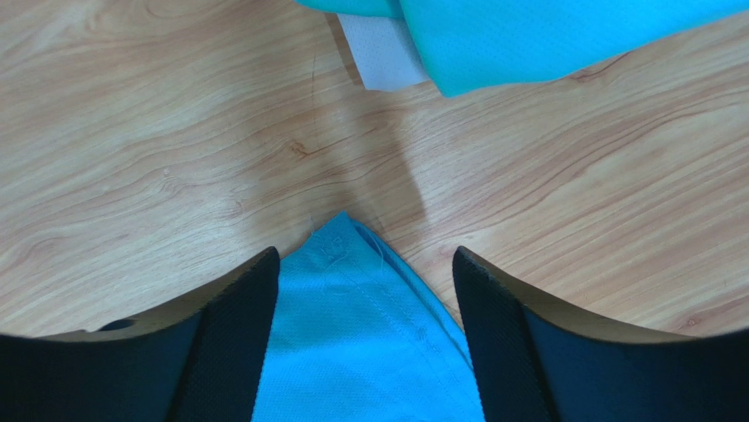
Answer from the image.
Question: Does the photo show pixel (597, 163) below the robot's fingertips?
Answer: No.

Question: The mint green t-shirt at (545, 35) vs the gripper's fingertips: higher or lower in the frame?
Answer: In the frame, the mint green t-shirt at (545, 35) appears higher than the gripper's fingertips.

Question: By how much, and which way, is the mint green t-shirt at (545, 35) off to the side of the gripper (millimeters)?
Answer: Roughly 51 mm to the right for the mint green t-shirt at (545, 35).

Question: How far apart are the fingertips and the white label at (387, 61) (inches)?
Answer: 2.8 in away.

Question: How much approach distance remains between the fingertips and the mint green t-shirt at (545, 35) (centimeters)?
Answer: About 2.4 cm.

